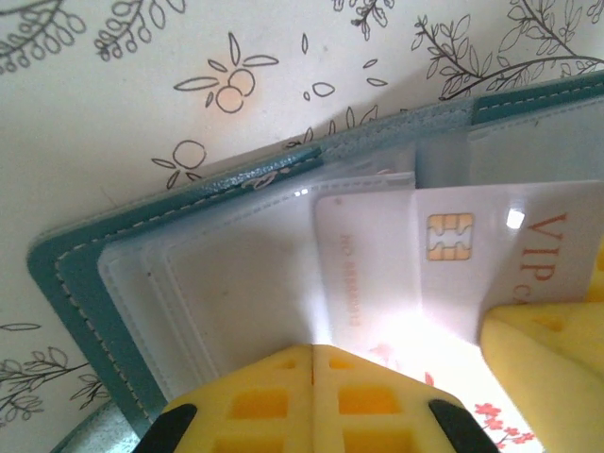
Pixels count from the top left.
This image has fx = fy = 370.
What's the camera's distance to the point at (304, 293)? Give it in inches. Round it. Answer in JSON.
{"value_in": 3}
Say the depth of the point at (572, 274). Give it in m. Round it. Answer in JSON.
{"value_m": 0.07}
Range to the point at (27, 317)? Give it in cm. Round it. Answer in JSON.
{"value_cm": 7}
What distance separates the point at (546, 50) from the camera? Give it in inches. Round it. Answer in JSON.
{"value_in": 4}
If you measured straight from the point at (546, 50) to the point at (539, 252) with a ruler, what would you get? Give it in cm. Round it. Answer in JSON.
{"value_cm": 7}
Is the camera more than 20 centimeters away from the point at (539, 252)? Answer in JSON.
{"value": false}
